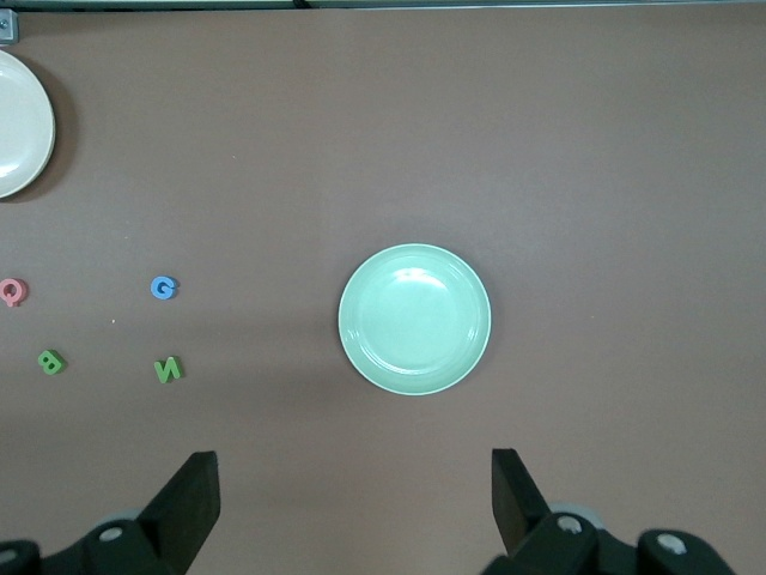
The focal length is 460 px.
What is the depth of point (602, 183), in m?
0.61
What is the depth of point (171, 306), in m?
0.63
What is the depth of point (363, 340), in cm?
62.2
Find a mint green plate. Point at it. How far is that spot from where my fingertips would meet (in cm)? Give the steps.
Where the fingertips would meet: pixel (355, 458), depth: about 16.4 cm
Mint green plate: pixel (413, 316), depth: about 62.2 cm
Ahead = object depth - fingertip depth = 62.2 - 16.4 = 45.8 cm
Right of the fingertips: about 4.8 cm
Down from the fingertips: about -2.3 cm
Straight-line distance = sqrt(ahead^2 + right^2 + down^2) = sqrt(45.8^2 + 4.8^2 + (-2.3)^2) = 46.1 cm
